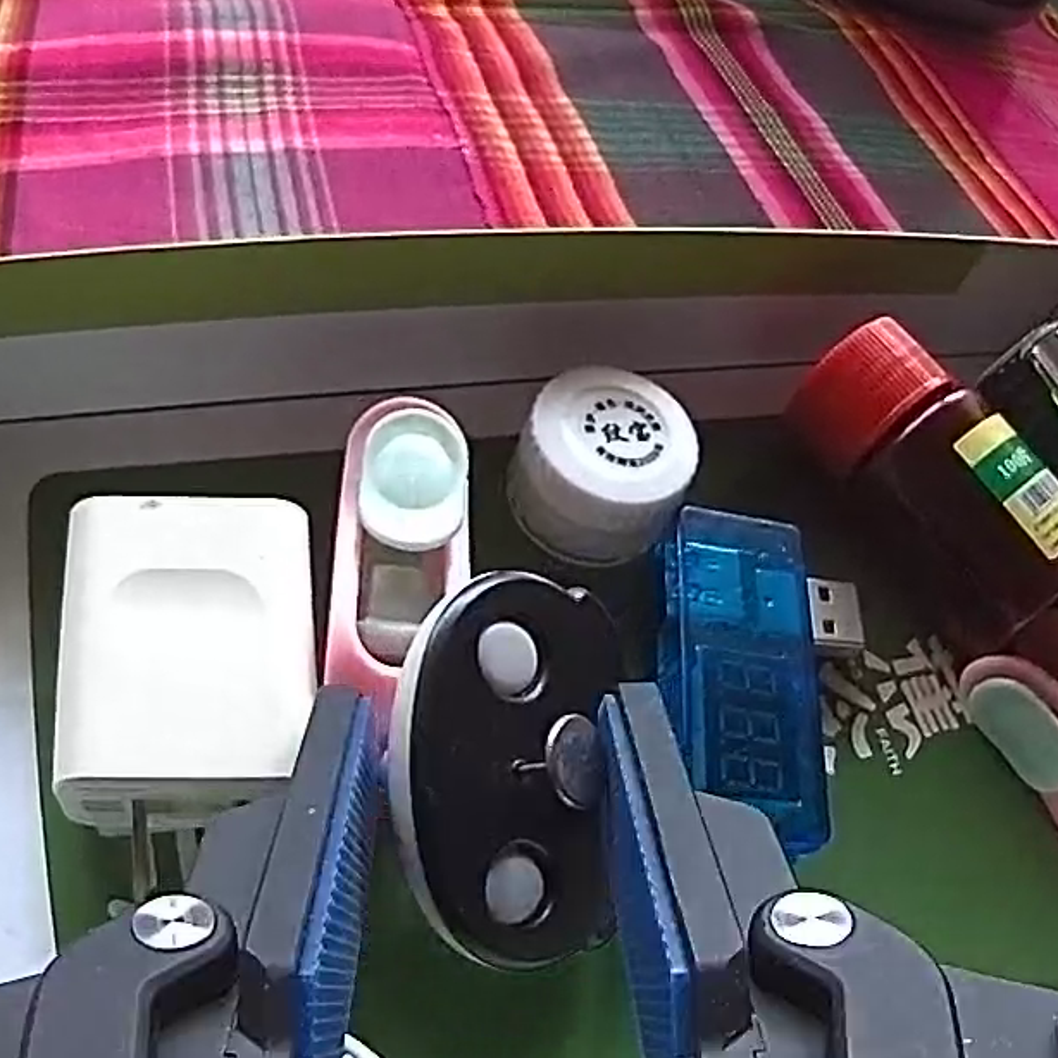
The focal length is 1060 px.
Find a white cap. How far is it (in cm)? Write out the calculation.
Position in the image: (603, 438)
Edges: (517, 444), (685, 493)
Size in pixels = √((685 - 517)² + (493 - 444)²) = 175 px
Real size ≈ 2.6 cm
Distance = focal length × real size / size in pixels = 1060 × 2.6 / 175 = 15.7 cm
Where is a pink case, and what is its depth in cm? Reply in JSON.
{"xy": [397, 533], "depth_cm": 13.8}
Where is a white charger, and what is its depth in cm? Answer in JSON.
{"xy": [181, 653], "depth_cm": 12.3}
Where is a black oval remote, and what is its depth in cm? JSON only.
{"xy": [509, 774], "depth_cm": 11.1}
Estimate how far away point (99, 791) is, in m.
0.112
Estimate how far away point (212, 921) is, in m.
0.078
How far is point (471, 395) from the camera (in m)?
0.177
